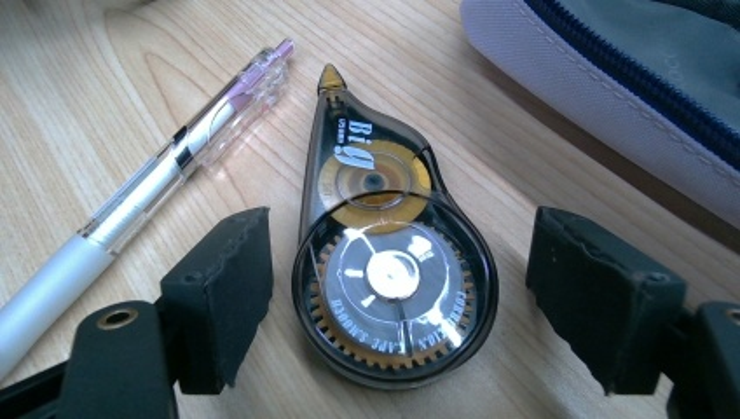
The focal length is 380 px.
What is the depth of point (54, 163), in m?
0.124
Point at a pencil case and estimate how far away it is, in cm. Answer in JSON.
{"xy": [627, 63], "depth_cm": 8.6}
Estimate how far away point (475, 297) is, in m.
0.081
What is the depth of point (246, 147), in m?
0.127
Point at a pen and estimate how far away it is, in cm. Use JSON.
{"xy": [58, 283], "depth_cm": 9.7}
